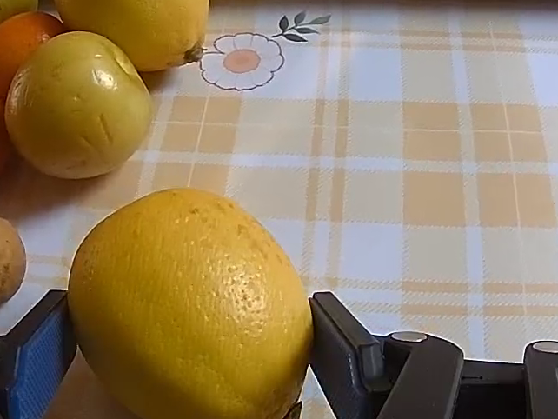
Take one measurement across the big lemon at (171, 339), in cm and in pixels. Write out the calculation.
Physical span ≈ 4.5 cm
Endpoints: (115, 396), (273, 238)
Apparent span = √((273 − 115)² + (396 − 238)²) = 223 px
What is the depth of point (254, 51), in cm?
24.2
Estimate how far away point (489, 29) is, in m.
0.226
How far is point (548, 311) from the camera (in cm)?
16.0
